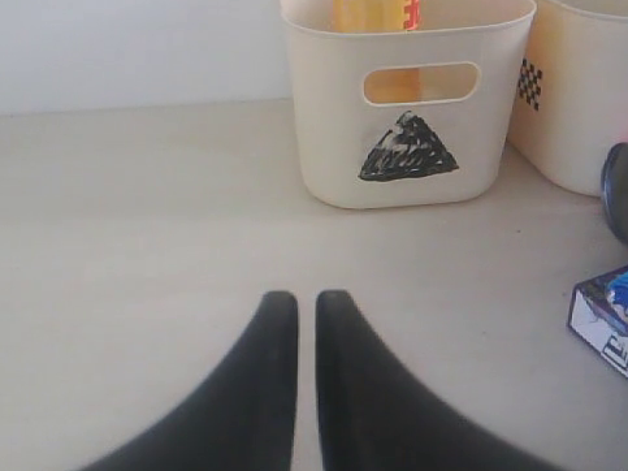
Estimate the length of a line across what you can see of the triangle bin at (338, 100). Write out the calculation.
True size ≈ 15.7 cm
Edges: (291, 85), (519, 72)
Apparent size = sqrt((519 - 291)^2 + (85 - 72)^2) = 228 px
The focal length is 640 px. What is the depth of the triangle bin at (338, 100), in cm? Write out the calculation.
Distance = focal length * true size / apparent size = 640 * 15.7 / 228 = 44.1 cm
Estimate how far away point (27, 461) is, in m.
0.32
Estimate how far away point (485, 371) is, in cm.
35.8
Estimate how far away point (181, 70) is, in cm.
65.7
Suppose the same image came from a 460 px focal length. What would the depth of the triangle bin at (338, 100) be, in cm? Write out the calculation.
Distance = focal length * true size / apparent size = 460 * 15.7 / 228 = 31.7 cm
